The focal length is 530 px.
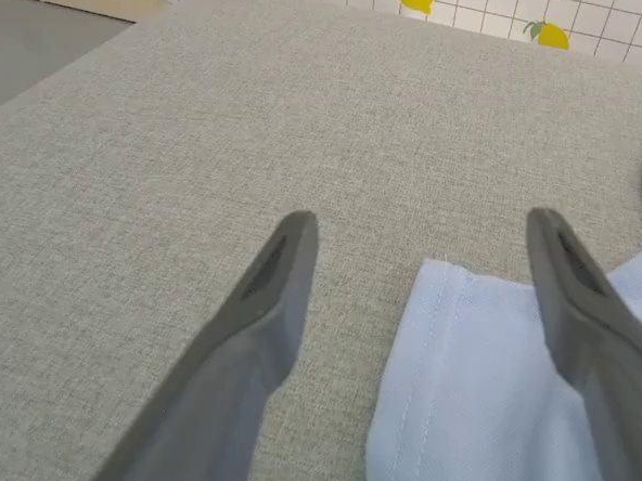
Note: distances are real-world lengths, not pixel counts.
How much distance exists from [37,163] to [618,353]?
0.278 metres

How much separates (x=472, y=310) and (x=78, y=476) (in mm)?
135

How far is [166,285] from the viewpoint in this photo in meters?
0.217

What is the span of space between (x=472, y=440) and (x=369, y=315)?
2.22 inches

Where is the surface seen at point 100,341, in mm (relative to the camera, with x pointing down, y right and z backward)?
(35, -76, -202)

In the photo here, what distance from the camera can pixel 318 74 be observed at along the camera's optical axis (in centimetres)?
32.4

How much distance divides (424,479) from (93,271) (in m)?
0.147

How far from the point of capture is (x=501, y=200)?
0.239 metres

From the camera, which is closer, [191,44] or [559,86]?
[559,86]

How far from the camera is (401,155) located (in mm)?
264

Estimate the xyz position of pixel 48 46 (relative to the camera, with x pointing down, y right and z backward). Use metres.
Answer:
(-0.382, -0.527, -1.073)

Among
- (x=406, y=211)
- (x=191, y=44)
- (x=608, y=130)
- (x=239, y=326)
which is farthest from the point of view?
(x=191, y=44)

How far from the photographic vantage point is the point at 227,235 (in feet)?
0.760

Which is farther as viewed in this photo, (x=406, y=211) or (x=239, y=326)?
(x=406, y=211)

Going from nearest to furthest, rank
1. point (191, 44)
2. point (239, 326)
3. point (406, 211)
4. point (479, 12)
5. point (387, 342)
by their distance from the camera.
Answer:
point (239, 326) → point (387, 342) → point (406, 211) → point (191, 44) → point (479, 12)

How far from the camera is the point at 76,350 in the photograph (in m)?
0.200

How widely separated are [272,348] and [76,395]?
129 mm

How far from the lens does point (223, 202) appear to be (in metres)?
0.246

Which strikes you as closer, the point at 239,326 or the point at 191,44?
the point at 239,326

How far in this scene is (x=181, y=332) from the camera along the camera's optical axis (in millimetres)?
202

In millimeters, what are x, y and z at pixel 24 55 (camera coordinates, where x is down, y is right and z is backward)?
(-353, -558, -1051)

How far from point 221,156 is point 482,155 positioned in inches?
5.16

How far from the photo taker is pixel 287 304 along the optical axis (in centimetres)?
9.0
